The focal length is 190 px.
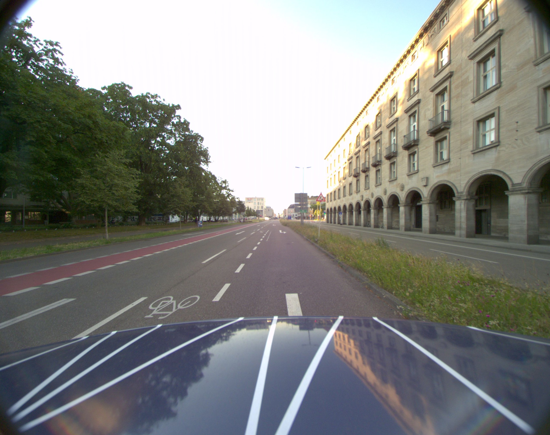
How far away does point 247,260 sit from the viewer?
7.73m

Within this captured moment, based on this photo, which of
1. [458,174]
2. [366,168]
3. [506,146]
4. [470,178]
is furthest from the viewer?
[366,168]

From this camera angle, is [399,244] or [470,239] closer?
[399,244]

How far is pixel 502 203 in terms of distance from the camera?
15.6m

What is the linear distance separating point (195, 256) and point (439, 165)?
21.3m

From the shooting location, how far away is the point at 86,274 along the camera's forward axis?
6155mm

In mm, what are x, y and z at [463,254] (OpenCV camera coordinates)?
(9256, 1704, 9521)

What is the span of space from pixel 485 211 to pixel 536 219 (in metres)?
7.07

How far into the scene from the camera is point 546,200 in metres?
13.1

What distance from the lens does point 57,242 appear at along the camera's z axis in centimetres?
1394

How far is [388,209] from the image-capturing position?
1021 inches

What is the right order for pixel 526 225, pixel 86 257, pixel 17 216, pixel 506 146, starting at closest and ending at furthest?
pixel 86 257
pixel 526 225
pixel 506 146
pixel 17 216

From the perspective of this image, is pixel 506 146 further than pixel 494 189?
No

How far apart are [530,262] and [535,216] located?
31.9 ft

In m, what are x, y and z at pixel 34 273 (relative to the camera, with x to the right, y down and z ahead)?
(-8.27, 1.82, 6.62)

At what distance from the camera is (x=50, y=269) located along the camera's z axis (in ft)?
23.1

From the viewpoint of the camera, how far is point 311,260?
24.1 feet

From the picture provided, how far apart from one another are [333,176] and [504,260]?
46.0 metres

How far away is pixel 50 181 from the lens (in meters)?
13.0

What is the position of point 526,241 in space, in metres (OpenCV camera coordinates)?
(14.82, 1.27, 11.44)

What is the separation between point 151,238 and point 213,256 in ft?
36.1

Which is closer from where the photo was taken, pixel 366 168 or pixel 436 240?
pixel 436 240

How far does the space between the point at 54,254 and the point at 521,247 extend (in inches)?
986
